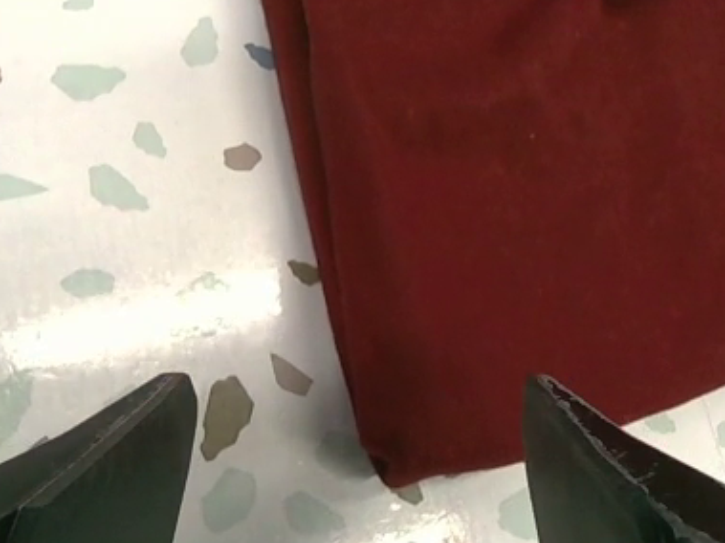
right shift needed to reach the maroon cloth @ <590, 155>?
yes
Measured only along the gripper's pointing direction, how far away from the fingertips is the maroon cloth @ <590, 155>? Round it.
About 11 centimeters.
